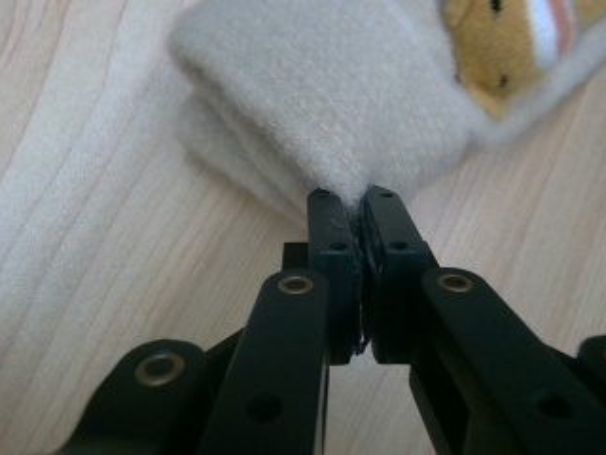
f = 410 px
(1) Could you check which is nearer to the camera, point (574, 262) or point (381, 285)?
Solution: point (381, 285)
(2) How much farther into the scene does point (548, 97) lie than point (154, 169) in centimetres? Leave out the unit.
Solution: 2.2
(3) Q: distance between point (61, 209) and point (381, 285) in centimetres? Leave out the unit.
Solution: 9.7
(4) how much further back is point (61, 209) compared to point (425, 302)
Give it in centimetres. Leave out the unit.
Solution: 5.1
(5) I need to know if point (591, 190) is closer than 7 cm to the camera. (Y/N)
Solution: N.
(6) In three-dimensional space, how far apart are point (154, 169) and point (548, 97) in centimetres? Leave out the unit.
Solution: 14.3
